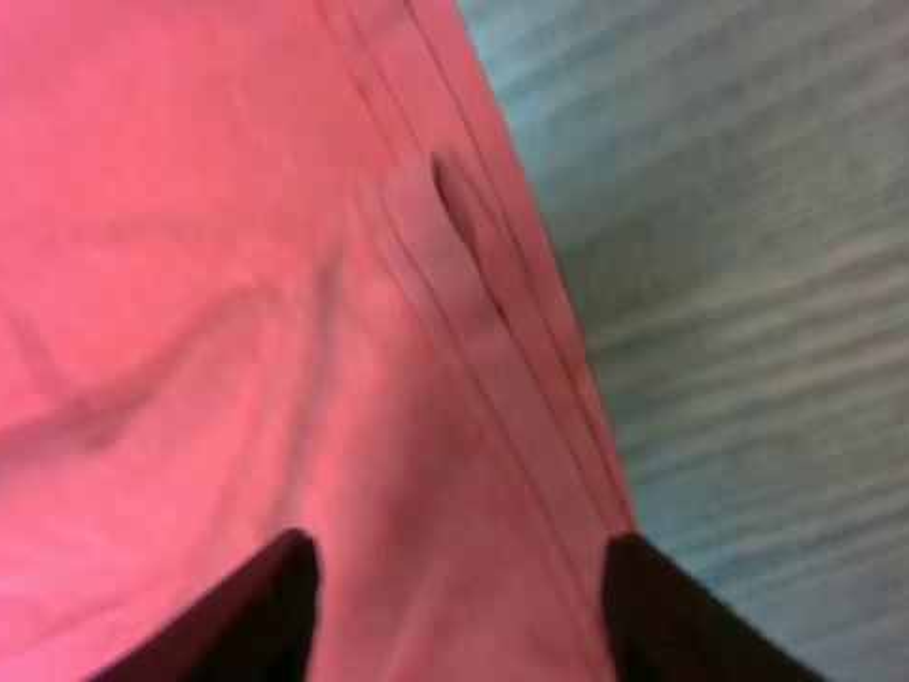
### How far off are the gripper fingertips from the red cloth seen at 218,338?
Looks like 99 millimeters.

